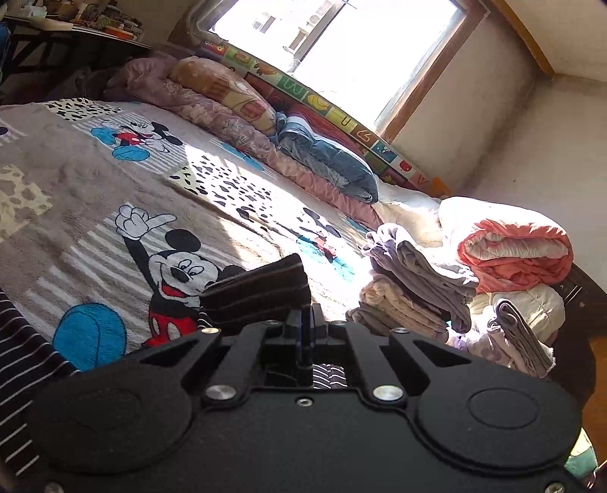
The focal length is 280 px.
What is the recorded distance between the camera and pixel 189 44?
122.2cm

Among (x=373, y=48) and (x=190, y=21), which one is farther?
(x=373, y=48)

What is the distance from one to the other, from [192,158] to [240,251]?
410 millimetres

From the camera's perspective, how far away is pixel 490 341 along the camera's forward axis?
493mm

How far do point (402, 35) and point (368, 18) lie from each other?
0.255 meters

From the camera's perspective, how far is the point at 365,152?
165.6cm

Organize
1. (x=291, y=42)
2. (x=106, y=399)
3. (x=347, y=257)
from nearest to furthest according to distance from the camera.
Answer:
(x=106, y=399) → (x=347, y=257) → (x=291, y=42)

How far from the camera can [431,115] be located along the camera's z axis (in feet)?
5.258

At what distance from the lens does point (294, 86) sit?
1.423 metres

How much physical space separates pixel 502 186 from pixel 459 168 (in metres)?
0.360

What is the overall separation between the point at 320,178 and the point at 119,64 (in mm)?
1310

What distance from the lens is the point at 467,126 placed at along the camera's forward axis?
64.69 inches

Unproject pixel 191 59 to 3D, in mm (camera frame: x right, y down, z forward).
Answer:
(-540, -877, 1054)

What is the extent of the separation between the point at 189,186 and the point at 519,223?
1.114m

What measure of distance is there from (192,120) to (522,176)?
1935 millimetres

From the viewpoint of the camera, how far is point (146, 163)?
1.810 ft

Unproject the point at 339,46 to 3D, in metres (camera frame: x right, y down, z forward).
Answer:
(0.214, -1.243, 1.457)

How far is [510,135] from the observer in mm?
1596

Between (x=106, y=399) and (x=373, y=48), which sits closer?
(x=106, y=399)

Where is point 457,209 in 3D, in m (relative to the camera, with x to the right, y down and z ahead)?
(0.672, -0.153, 1.118)

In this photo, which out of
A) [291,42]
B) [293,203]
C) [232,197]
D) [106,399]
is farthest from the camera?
[291,42]

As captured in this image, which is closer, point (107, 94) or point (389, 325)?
point (389, 325)

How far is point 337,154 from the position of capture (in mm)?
1262
